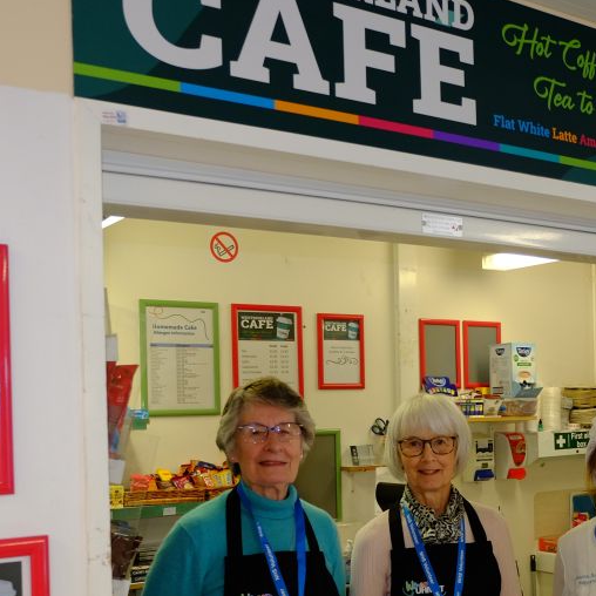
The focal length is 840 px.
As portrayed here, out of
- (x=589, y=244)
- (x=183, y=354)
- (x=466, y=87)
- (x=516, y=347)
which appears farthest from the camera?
(x=516, y=347)

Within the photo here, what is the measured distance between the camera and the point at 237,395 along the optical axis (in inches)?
85.7

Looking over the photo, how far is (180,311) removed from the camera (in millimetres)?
4649

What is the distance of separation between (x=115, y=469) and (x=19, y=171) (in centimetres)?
58

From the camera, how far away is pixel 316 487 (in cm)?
492

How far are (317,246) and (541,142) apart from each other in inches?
122

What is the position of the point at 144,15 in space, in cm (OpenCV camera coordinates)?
(-28, -51, 155)

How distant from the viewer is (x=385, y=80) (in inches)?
73.1

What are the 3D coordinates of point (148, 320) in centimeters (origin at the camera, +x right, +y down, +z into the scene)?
(-81, 12, 455)

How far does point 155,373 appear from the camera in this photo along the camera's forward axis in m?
4.54

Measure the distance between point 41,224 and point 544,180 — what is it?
1.25 metres

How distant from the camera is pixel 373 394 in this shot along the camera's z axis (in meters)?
5.26

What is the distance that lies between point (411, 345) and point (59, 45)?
411 cm

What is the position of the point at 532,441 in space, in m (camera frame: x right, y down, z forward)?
(1.55, 0.95, 5.50)

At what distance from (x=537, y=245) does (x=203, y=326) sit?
8.90 feet

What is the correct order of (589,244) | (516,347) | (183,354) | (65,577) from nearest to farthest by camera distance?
1. (65,577)
2. (589,244)
3. (183,354)
4. (516,347)

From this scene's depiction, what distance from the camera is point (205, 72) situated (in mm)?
1611

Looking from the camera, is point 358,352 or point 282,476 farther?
point 358,352

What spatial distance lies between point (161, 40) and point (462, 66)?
0.77 metres

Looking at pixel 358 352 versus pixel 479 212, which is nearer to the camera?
pixel 479 212

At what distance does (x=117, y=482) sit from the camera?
1.59 meters

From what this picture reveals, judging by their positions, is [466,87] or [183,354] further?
[183,354]

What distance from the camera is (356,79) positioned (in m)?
1.81
